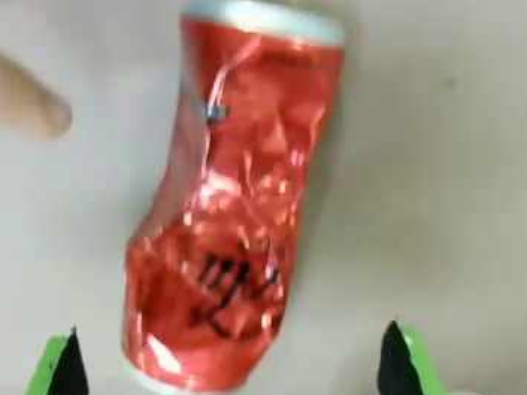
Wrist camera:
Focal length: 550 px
The red can at pixel (233, 204) measures 0.043 m across.
The depth of the red can at pixel (233, 204) is 0.156 m.
